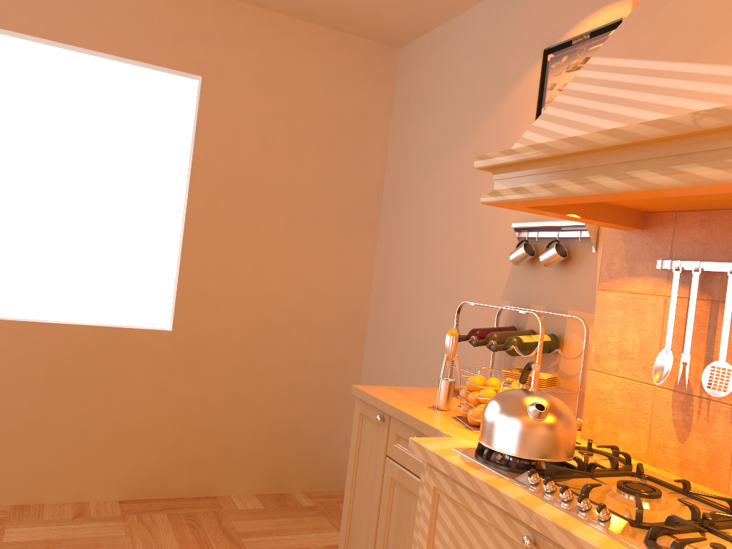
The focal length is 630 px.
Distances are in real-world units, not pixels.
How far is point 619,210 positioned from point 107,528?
8.59ft

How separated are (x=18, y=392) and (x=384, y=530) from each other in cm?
198

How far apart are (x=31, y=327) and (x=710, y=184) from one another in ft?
9.84

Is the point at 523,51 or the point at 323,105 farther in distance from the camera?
the point at 323,105

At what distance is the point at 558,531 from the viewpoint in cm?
123

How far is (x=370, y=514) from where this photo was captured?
2307 mm

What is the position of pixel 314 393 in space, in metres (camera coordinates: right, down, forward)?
(-0.30, 0.70, 3.73)

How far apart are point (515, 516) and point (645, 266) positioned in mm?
903

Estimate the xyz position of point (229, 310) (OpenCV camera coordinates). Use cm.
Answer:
(-75, 20, 349)

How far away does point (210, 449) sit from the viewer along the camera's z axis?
11.4ft

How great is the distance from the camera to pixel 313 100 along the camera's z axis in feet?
11.9

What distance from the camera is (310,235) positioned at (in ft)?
12.0

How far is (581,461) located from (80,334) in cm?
253

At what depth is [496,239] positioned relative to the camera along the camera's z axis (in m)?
2.78

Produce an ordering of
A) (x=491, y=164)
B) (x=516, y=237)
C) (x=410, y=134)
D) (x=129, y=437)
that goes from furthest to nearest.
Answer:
1. (x=410, y=134)
2. (x=129, y=437)
3. (x=516, y=237)
4. (x=491, y=164)

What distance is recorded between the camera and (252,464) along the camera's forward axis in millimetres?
3587

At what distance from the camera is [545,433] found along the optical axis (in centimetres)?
152

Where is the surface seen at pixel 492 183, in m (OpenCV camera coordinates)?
(0.57, -0.41, 2.85)

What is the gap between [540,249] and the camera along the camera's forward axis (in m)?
2.51

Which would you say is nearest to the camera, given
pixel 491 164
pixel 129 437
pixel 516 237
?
pixel 491 164

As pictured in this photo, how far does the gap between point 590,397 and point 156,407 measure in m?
2.28

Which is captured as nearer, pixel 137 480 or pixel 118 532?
pixel 118 532

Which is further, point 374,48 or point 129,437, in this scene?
point 374,48
